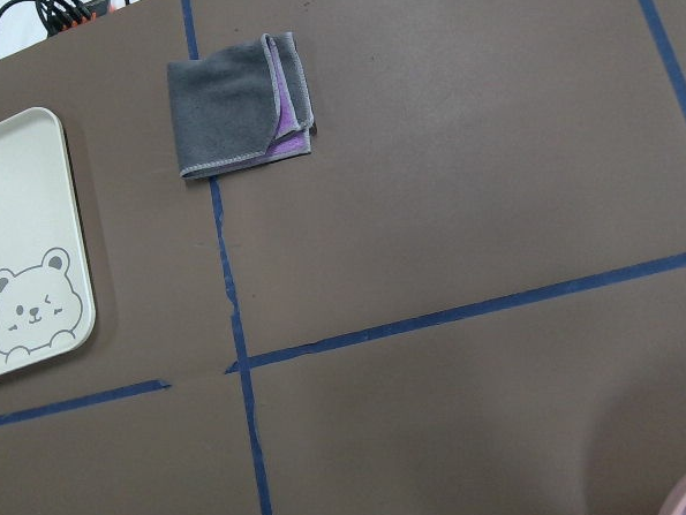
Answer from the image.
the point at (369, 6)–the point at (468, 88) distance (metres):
0.125
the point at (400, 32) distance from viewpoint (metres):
0.481
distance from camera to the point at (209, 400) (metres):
0.466
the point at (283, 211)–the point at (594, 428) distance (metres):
0.305
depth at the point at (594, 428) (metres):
0.399
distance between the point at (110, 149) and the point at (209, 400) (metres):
0.267
